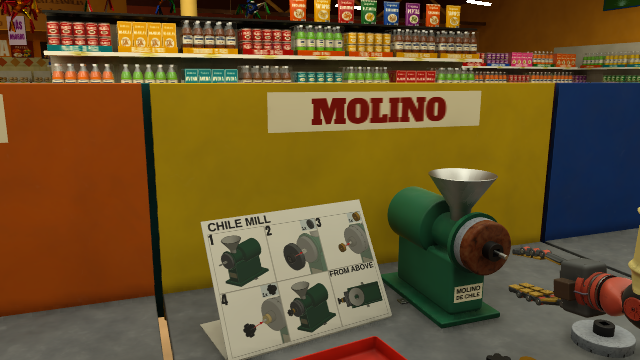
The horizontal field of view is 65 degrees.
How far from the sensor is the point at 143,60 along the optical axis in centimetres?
437.9

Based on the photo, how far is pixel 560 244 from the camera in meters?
1.785

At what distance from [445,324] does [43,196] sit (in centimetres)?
100.7

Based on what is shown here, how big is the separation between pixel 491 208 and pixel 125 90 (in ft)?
3.936

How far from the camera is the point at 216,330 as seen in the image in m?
1.166

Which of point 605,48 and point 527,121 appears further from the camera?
point 605,48

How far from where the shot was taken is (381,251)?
5.215 feet

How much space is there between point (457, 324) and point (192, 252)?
711mm

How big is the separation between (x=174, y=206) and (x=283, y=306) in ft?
1.399

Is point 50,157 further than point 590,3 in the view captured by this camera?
No

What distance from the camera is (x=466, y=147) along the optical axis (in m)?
1.629

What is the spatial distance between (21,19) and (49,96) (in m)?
6.100

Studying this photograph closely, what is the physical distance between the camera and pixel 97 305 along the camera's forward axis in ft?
4.259

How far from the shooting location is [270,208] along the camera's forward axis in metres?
1.432

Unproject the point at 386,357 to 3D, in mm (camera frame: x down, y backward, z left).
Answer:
(368, -1049, -138)

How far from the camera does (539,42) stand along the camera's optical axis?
1121.8 cm

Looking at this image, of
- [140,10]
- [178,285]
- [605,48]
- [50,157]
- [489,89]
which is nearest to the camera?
[50,157]

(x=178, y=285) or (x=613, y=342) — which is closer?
(x=613, y=342)

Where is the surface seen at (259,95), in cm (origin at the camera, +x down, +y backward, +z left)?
(-22.7, -136.0, 16.3)

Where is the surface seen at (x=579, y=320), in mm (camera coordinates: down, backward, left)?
(341, -1227, -629)

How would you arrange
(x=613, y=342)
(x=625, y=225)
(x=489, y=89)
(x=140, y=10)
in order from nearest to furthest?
1. (x=613, y=342)
2. (x=489, y=89)
3. (x=625, y=225)
4. (x=140, y=10)

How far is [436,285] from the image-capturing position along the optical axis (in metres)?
1.251

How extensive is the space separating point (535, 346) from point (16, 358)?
1105 mm
